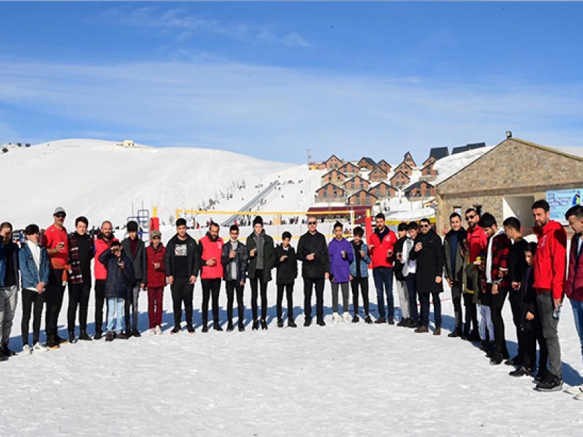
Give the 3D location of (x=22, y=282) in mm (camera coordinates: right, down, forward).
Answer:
(-3707, 888, 7679)

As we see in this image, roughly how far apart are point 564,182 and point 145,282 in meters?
25.9

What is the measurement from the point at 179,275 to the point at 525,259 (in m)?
5.13

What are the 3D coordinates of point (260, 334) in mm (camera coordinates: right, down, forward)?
(-480, 1804, 8755)

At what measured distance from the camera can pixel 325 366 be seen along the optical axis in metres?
6.79

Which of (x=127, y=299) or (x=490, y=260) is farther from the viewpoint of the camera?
(x=127, y=299)

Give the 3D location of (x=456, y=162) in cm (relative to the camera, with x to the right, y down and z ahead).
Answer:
(2123, -720, 7337)

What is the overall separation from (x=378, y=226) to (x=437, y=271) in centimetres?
158

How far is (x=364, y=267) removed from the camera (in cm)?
971

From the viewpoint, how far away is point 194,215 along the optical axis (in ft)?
159

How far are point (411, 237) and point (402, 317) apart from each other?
130 cm

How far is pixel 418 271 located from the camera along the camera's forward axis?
28.0 ft

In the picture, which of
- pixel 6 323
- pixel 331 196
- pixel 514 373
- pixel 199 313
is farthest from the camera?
pixel 331 196

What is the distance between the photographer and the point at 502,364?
6.69 metres

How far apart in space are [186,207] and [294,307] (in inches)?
2187

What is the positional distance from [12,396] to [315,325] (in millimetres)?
4989

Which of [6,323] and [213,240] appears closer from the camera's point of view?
[6,323]

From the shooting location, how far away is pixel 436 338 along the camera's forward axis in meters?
8.07

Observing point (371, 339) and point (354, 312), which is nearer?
point (371, 339)

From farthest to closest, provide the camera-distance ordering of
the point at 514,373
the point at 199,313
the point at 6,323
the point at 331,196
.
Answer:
1. the point at 331,196
2. the point at 199,313
3. the point at 6,323
4. the point at 514,373

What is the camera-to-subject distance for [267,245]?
925 cm

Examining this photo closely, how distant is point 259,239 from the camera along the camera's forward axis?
9308 millimetres

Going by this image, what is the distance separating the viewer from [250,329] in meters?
9.16
